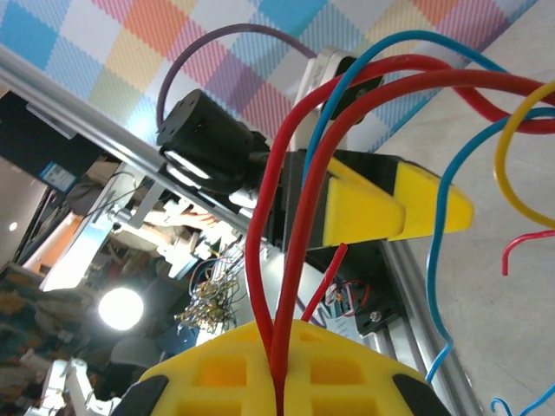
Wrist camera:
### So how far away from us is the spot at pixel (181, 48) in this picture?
63.0 cm from the camera.

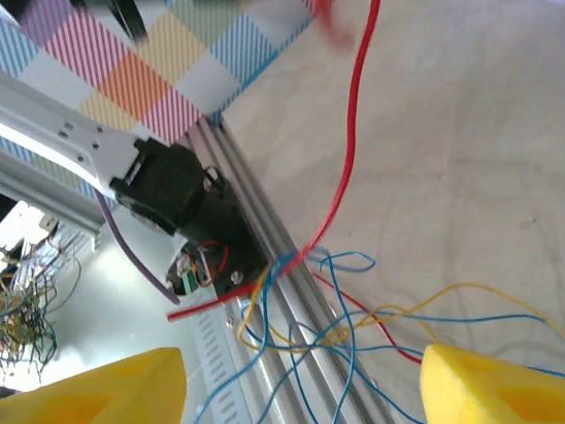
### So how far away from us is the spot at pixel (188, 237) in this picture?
47.4 cm from the camera.

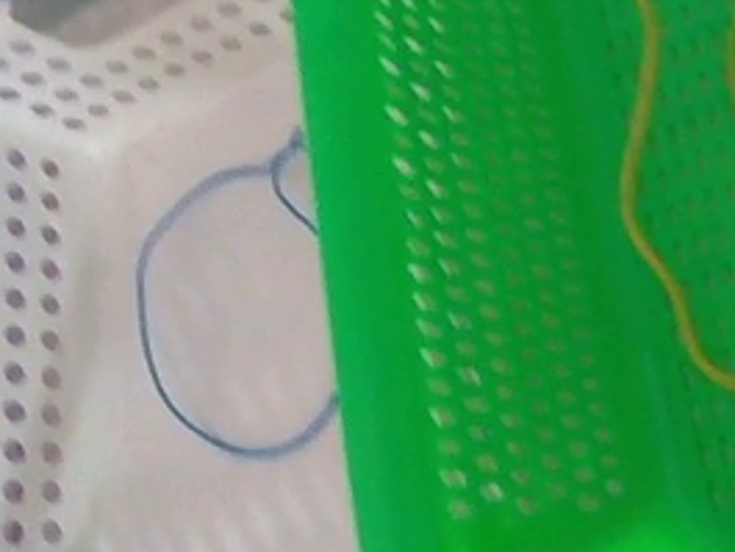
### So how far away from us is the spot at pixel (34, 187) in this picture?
46.3 cm from the camera.

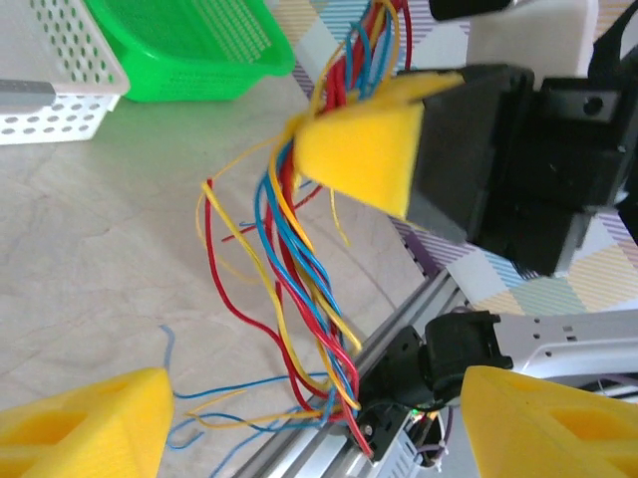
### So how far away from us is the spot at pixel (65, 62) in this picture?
37.6 cm from the camera.

